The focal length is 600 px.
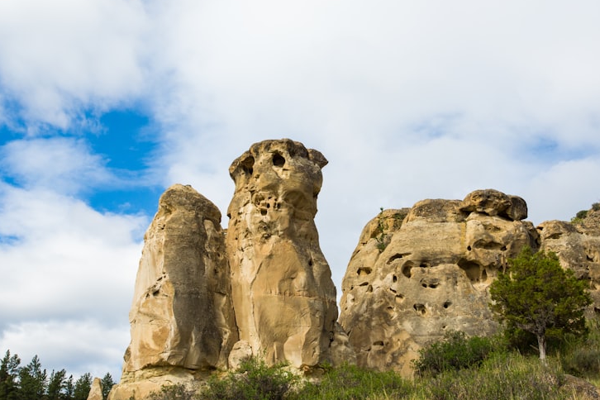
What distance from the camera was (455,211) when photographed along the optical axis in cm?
2842

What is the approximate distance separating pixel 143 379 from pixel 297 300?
5007 millimetres

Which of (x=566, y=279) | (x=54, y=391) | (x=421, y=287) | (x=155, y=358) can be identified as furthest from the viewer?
(x=54, y=391)

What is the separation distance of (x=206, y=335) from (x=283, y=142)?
6.97 metres

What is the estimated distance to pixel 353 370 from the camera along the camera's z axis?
17.3m

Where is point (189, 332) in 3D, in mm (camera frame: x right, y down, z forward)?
(-3240, 3893, 17985)

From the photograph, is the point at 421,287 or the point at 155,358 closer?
the point at 155,358

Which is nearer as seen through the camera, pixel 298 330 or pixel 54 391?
pixel 298 330

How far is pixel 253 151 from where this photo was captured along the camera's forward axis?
21.5 meters

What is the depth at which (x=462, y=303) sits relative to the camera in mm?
24132

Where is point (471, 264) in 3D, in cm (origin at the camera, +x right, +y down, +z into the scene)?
(748, 283, 2617)

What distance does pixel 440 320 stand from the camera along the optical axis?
23.6m

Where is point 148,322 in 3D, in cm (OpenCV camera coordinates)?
(-446, 361, 1804)

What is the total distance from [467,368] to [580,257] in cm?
1134

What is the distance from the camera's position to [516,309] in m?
20.8

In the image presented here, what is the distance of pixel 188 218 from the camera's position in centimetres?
1984

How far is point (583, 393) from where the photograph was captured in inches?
473

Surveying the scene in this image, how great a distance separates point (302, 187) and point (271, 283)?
3.54 meters

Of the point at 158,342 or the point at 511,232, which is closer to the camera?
the point at 158,342

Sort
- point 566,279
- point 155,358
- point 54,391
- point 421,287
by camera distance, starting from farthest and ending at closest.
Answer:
point 54,391 > point 421,287 > point 566,279 > point 155,358

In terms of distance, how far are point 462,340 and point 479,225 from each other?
681 cm

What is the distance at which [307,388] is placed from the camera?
54.4ft

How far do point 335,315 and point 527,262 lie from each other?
7.37 metres
